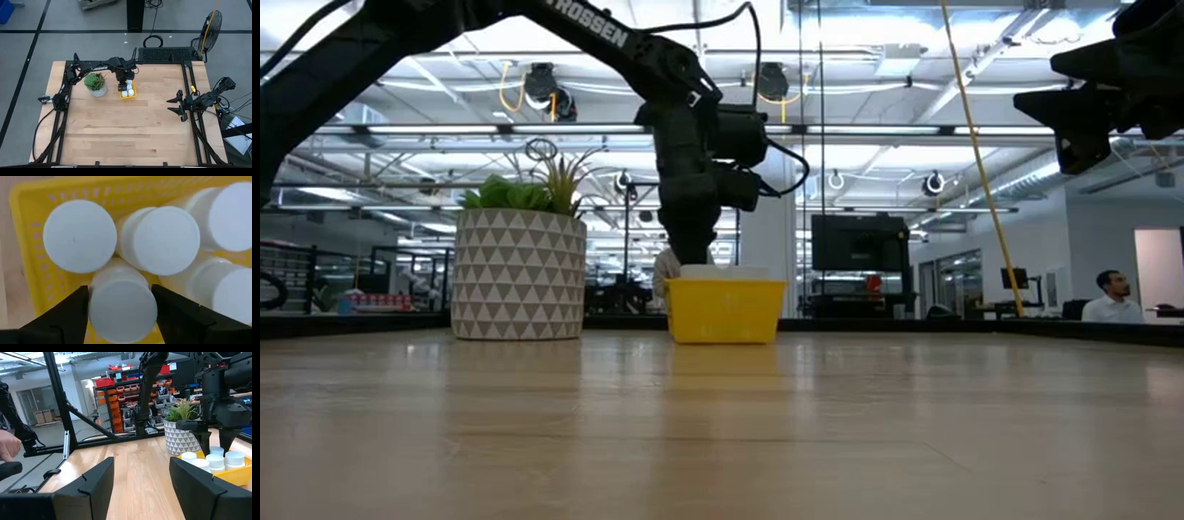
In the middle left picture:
Tell me the sideways distance I'd have to cover to line up with the yellow basket located at [33, 253]. [millimetres]
Answer: left by 53
